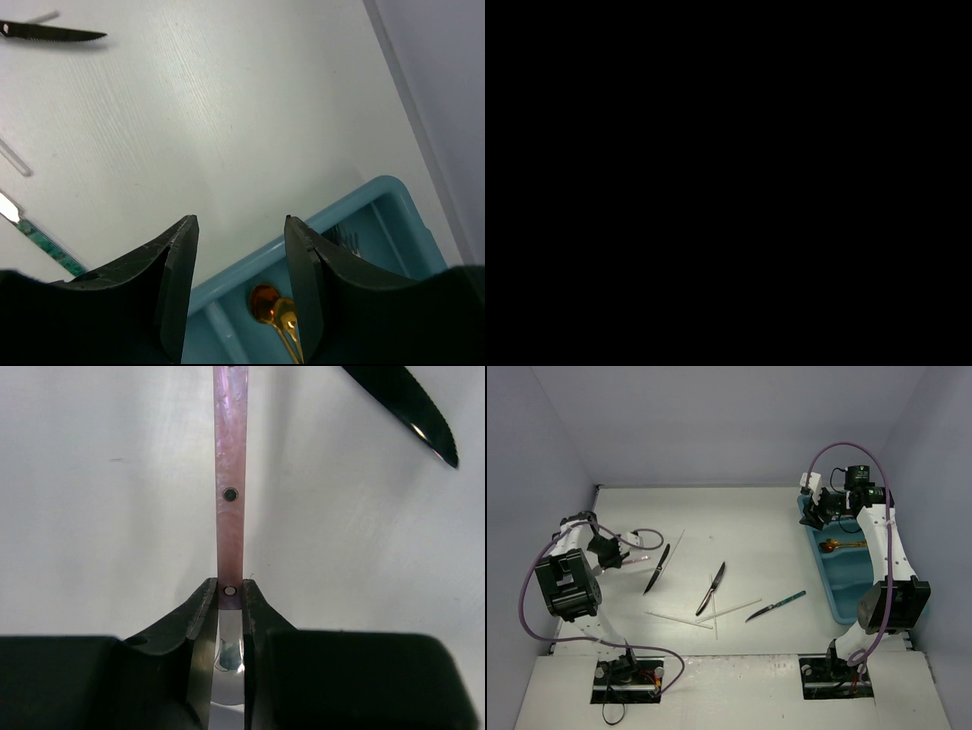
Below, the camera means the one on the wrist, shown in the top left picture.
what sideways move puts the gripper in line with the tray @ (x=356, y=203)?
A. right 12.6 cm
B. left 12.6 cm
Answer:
A. right 12.6 cm
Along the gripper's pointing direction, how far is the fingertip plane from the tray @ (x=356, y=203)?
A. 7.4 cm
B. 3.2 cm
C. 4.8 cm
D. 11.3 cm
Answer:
D. 11.3 cm
